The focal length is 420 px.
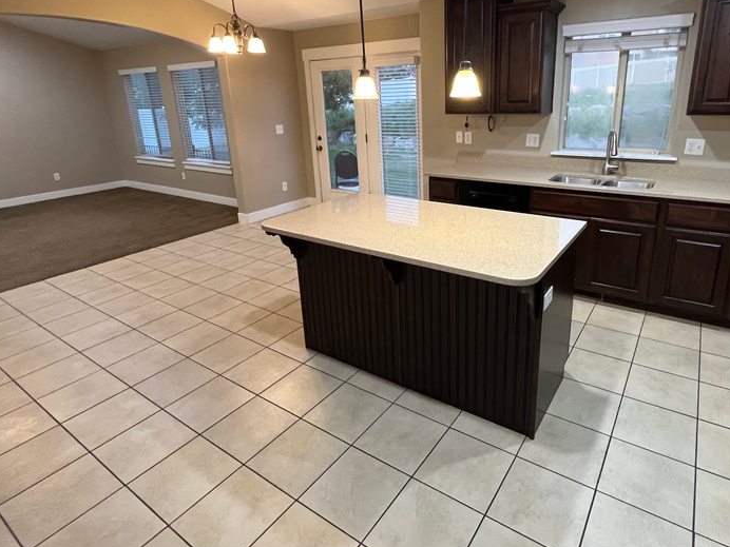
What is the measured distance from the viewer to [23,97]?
660 centimetres

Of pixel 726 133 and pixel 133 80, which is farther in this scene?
pixel 133 80

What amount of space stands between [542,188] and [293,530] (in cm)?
247

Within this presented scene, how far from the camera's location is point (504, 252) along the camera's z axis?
5.50 ft

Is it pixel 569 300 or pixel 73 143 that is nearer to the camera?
pixel 569 300

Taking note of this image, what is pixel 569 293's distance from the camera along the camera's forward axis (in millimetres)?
2090

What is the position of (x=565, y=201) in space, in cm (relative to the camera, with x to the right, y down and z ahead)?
(144, -52, 280)

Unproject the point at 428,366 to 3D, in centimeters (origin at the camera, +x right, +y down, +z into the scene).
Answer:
(34, 45, 216)

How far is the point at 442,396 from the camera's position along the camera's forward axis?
218 cm

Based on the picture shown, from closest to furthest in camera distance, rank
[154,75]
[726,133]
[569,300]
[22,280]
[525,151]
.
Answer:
[569,300]
[726,133]
[525,151]
[22,280]
[154,75]

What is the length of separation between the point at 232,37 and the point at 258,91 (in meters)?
1.86

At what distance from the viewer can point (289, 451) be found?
205cm

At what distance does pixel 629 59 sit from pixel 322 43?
3.60m

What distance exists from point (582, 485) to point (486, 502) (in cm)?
40

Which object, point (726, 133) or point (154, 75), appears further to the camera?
point (154, 75)

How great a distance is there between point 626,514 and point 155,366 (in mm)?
2534

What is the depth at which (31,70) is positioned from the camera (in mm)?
6566

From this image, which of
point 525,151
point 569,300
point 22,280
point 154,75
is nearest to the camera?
point 569,300

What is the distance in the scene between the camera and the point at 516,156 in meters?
3.49

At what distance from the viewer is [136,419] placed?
2358mm

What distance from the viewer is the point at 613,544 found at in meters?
1.50

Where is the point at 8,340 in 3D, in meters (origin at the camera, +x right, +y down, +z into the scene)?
(-2.33, 0.40, 3.20)

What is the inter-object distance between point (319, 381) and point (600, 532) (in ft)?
4.86
